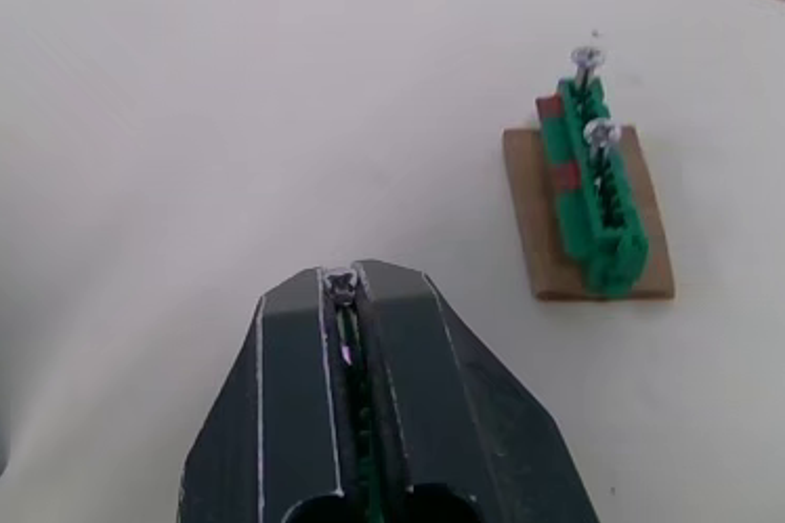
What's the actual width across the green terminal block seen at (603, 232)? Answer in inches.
around 0.5 inches
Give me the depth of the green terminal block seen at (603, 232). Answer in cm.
around 14.0 centimeters
